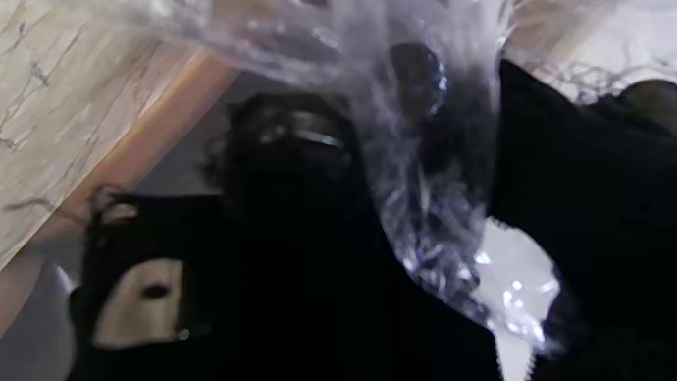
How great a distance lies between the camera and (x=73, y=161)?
0.43 metres

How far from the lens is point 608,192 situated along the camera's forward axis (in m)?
0.07

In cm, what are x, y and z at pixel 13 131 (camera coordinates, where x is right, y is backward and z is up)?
(-17.3, -30.6, 3.3)

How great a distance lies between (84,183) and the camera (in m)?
0.48

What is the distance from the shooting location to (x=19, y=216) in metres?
0.42

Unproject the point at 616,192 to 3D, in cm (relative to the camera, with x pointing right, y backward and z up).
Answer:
(3.7, -6.9, 0.0)

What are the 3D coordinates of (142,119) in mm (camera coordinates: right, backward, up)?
(-166, -480, 63)

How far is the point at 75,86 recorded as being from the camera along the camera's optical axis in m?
0.33

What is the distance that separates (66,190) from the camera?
0.47m

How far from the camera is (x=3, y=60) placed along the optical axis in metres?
0.24

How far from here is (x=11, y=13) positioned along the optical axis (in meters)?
0.22

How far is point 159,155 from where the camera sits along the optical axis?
0.49 meters
